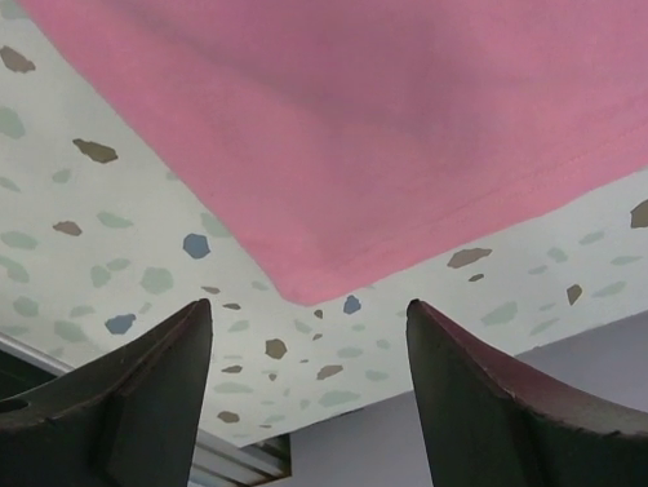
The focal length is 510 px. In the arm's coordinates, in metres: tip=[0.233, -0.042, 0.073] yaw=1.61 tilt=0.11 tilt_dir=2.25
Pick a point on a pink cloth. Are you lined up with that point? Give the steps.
Pink cloth: at (377, 96)
Where the gripper would land: (293, 166)
Gap right in the picture ≈ 0.029 m
Gap up in the picture ≈ 0.029 m
Picture right, in the arm's axes = (cos(yaw), sin(yaw)) = (cos(1.61), sin(1.61)) = (-0.039, 0.999)
Picture up, in the arm's axes = (-sin(yaw), cos(yaw)) = (-0.999, -0.039)
Move = gap right × picture right + gap up × picture up = 0.029 × (-0.039, 0.999) + 0.029 × (-0.999, -0.039) = (-0.030, 0.028) m
Target = tip + move = (0.233, -0.042) + (-0.030, 0.028) = (0.203, -0.014) m
Length of the move = √((-0.030)² + 0.028²) = 0.041 m
Lined up (within 0.02 m)? 0.041 ≥ 0.02, so no
